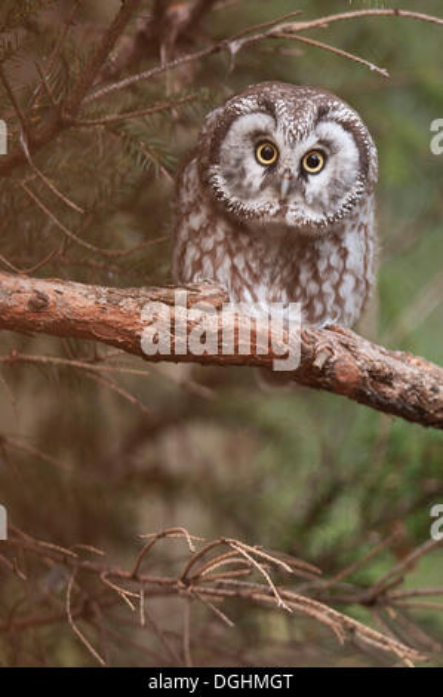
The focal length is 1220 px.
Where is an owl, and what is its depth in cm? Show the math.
Pixel: (282, 203)
Opposite edges: (264, 85), (305, 322)
Span in pixels = √((305 − 264)² + (322 − 85)²) = 241 px
Actual span ≈ 13.5 cm
Distance from the camera = focal length × actual span ÷ span in pixels = 1220 × 13.5 ÷ 241 = 68.3 cm
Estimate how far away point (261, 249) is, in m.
0.71
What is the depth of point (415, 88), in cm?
84.8
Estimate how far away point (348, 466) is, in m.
0.82
